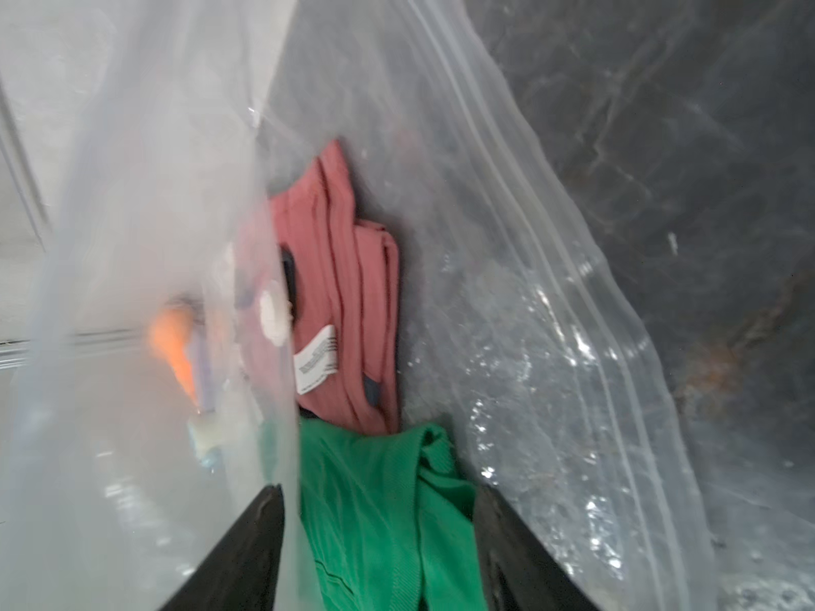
Camera view: the red garment located at (346,265) left or right of the gripper?
A: left
B: right
Answer:
A
Robot, how far are your fingertips from the green garment located at (388,465)?
A: 7.0 centimeters
B: 3.9 centimeters
C: 22.9 centimeters
D: 12.6 centimeters
Answer:
D
Robot self-check: advance 31 centimeters in gripper direction; still short of the red garment located at (346,265)?
A: Yes
B: No
Answer:
B
